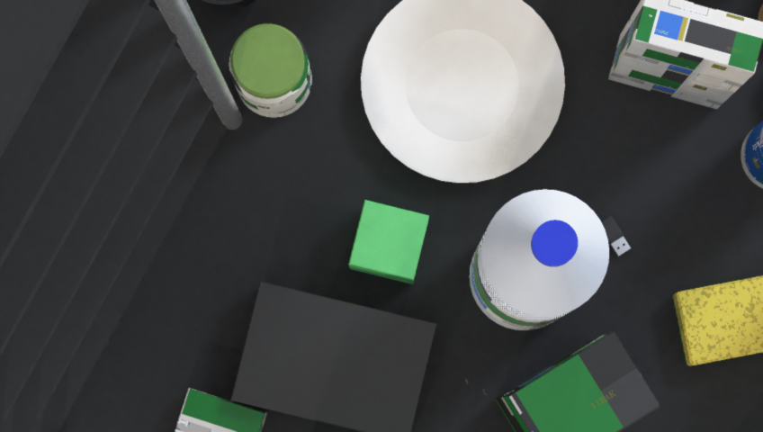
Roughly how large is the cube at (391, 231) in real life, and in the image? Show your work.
Real size ≈ 5.5 cm
Endpoints: (380, 275), (397, 208)
Apparent size = √((397 - 380)² + (275 - 208)²) = 69 px
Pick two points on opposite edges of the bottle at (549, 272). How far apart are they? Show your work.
Real size ≈ 8.6 cm
Endpoints: (494, 217), (581, 304)
Apparent size = √((581 - 494)² + (304 - 217)²) = 123 px
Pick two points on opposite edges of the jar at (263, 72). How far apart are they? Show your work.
Real size ≈ 6.0 cm
Endpoints: (232, 80), (308, 61)
Apparent size = √((308 - 232)² + (80 - 61)²) = 78 px
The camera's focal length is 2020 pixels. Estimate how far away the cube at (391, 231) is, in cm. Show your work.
Depth = focal length · real size / apparent size = 2020 · 5.5 / 69 = 161.0 cm
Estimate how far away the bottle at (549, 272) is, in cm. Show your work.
Depth = focal length · real size / apparent size = 2020 · 8.6 / 123 = 141.2 cm
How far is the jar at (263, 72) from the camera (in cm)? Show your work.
Depth = focal length · real size / apparent size = 2020 · 6.0 / 78 = 155.4 cm
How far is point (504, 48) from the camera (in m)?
1.65
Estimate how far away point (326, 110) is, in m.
1.65
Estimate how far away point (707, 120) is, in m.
1.65
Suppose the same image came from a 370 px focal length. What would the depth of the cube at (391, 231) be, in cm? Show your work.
Depth = focal length · real size / apparent size = 370 · 5.5 / 69 = 29.5 cm
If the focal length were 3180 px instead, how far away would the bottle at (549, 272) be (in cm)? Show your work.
Depth = focal length · real size / apparent size = 3180 · 8.6 / 123 = 222.3 cm
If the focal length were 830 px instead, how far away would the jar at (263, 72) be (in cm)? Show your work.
Depth = focal length · real size / apparent size = 830 · 6.0 / 78 = 63.8 cm
